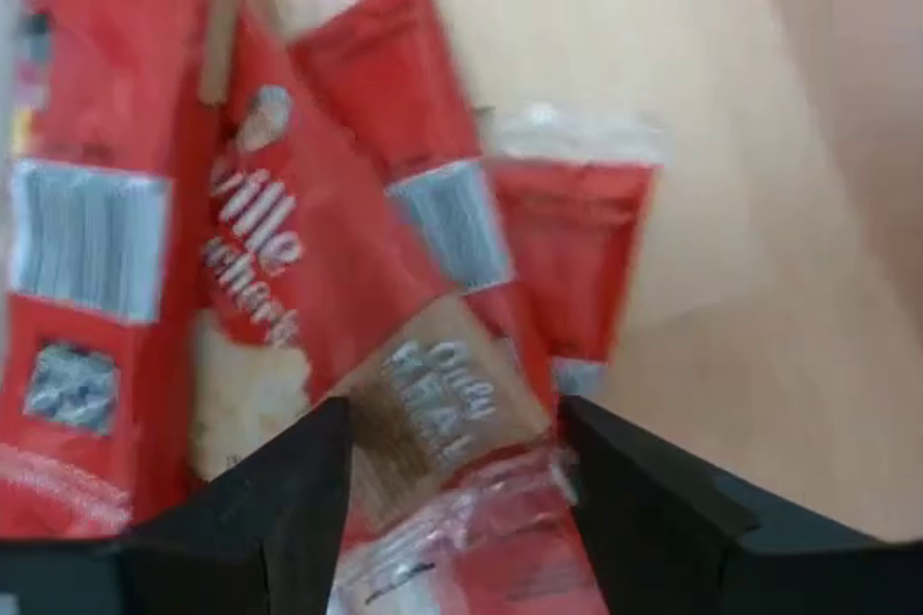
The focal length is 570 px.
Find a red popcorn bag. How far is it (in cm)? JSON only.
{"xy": [334, 304], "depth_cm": 10.6}
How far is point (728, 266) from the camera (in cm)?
13.7
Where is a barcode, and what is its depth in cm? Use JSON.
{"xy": [88, 211], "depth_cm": 10.8}
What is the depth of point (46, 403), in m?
0.115
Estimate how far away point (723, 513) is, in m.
0.063
